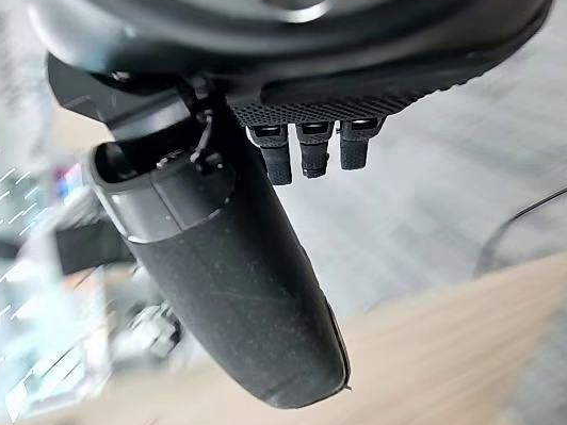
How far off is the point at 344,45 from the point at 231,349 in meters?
0.063

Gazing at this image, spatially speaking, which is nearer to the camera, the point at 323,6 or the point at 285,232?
the point at 323,6

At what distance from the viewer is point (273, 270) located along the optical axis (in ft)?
0.217

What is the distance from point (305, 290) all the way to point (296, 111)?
0.040 metres

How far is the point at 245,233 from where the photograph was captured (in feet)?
0.199

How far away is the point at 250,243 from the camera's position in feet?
0.202

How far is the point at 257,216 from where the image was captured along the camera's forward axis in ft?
0.203

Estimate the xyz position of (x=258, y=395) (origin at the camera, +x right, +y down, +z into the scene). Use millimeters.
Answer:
(-5, 38, 68)

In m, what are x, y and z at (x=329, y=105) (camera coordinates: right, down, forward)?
(0.010, -0.022, 0.067)

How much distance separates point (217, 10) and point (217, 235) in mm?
35

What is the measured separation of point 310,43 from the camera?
0.047 meters

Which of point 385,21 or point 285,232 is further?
point 285,232

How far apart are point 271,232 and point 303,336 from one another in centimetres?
2.7

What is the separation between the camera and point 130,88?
0.052 m

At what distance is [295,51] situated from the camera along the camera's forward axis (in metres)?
0.048

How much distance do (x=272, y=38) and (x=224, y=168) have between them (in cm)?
2.2

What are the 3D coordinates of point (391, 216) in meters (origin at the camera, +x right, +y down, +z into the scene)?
(0.293, 0.010, 0.877)

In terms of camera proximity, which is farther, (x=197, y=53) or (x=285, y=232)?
(x=285, y=232)

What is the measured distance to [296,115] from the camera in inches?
2.97

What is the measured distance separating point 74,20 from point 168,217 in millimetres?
31

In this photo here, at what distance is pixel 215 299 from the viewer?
64 mm
